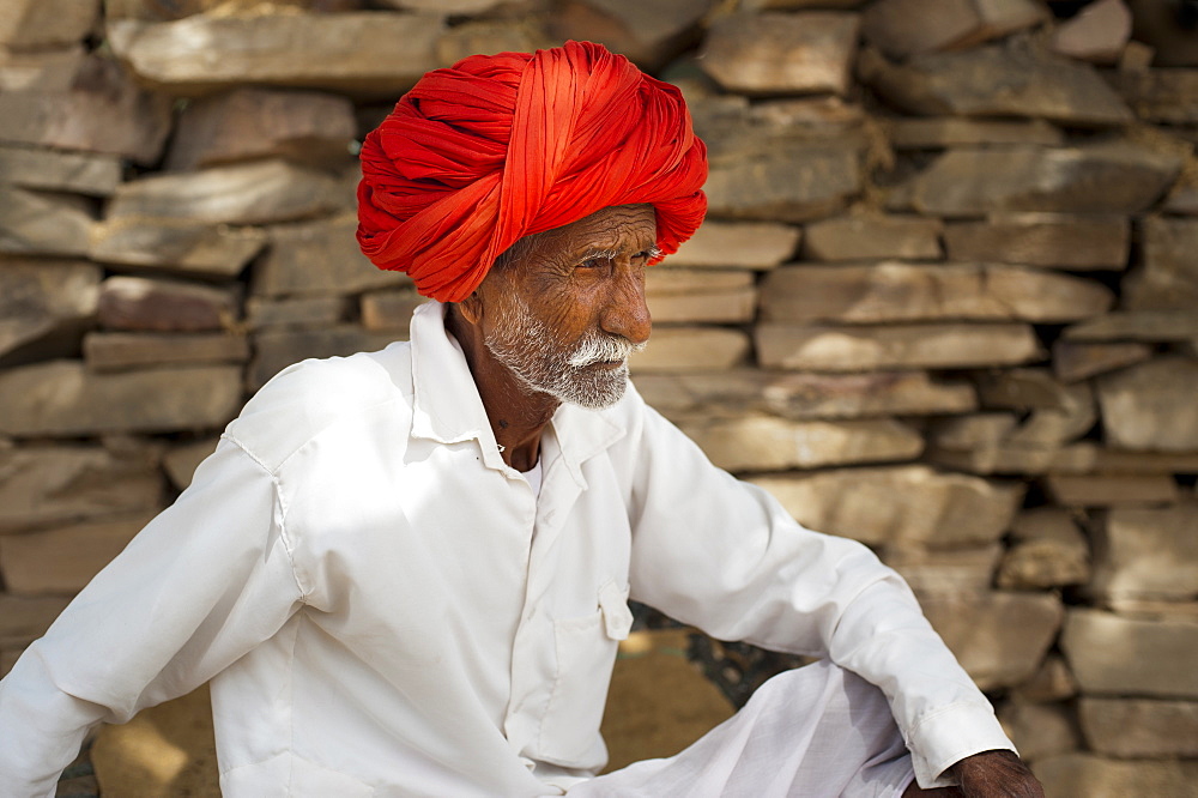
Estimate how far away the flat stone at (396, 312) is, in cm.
315.2
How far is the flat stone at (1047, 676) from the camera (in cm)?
348.8
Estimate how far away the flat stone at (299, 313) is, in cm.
316.8
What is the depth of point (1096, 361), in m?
3.357
